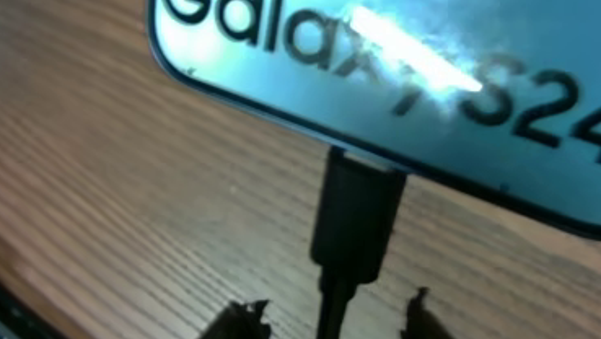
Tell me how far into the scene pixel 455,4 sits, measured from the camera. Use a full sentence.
The camera is separated from pixel 455,4 by 5.9 cm.
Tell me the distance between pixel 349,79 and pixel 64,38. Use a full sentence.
Between pixel 349,79 and pixel 64,38, the distance is 24.9 cm.
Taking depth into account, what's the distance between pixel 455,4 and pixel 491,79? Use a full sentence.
Pixel 455,4 and pixel 491,79 are 1.0 cm apart.
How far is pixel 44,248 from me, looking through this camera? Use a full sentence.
Seen from the camera, pixel 44,248 lies at a depth of 29.3 cm.
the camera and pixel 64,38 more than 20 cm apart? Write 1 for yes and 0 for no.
1
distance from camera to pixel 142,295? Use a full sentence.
In camera coordinates, pixel 142,295 has a depth of 28.0 cm.
